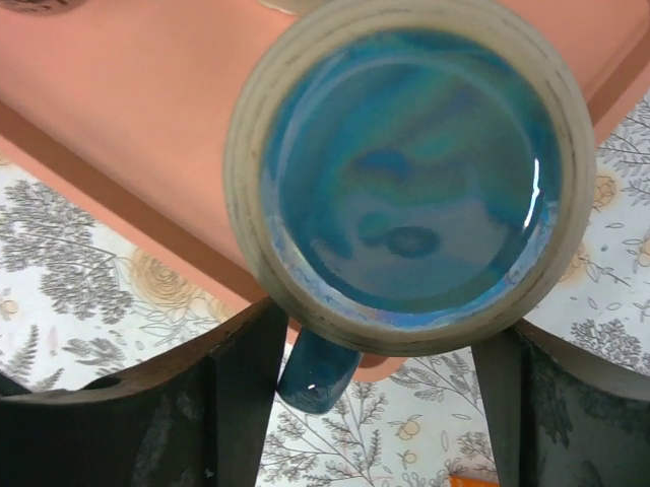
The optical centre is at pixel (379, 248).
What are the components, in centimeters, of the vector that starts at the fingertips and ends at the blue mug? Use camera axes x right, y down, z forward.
(0.8, -3.7, -5.0)
